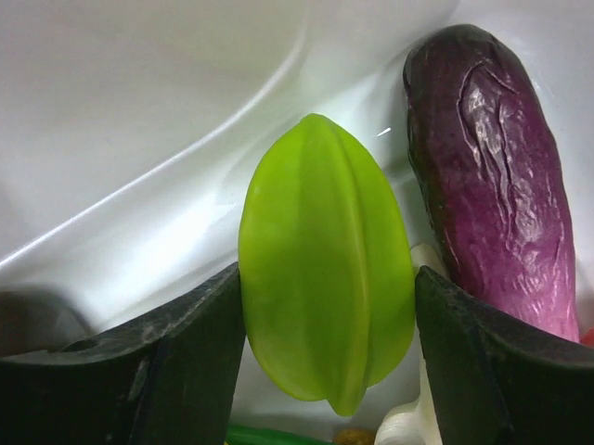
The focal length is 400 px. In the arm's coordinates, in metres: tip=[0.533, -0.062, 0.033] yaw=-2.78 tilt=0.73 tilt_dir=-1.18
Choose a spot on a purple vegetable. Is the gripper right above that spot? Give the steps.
Purple vegetable: at (484, 159)
Spot straight below the gripper: (331, 276)
Gap right in the picture ≈ 0.046 m
Gap up in the picture ≈ 0.042 m
Picture right, in the arm's axes = (cos(yaw), sin(yaw)) = (cos(-2.78), sin(-2.78)) = (-0.935, -0.354)
Picture up, in the arm's axes = (-sin(yaw), cos(yaw)) = (0.354, -0.935)
Move = gap right * picture right + gap up * picture up = 0.046 * (-0.935, -0.354) + 0.042 * (0.354, -0.935) = (-0.028, -0.056) m
Goal = tip + move = (0.533, -0.062) + (-0.028, -0.056) = (0.505, -0.118) m
Length of the move = sqrt((-0.028)^2 + (-0.056)^2) = 0.063 m
Lined up (within 0.02 m)? 0.063 >= 0.02, so no
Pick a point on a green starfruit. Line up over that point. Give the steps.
Green starfruit: at (323, 247)
Spot straight below the gripper: (331, 276)
Gap right in the picture ≈ -0.001 m
Gap up in the picture ≈ 0.017 m
Picture right, in the arm's axes = (cos(yaw), sin(yaw)) = (cos(-2.78), sin(-2.78)) = (-0.935, -0.354)
Picture up, in the arm's axes = (-sin(yaw), cos(yaw)) = (0.354, -0.935)
Move = gap right * picture right + gap up * picture up = -0.001 * (-0.935, -0.354) + 0.017 * (0.354, -0.935) = (0.007, -0.016) m
Goal = tip + move = (0.533, -0.062) + (0.007, -0.016) = (0.540, -0.078) m
Length of the move = sqrt(0.007^2 + (-0.016)^2) = 0.017 m
Lined up before the move (within 0.02 m)? 0.017 < 0.02, so yes
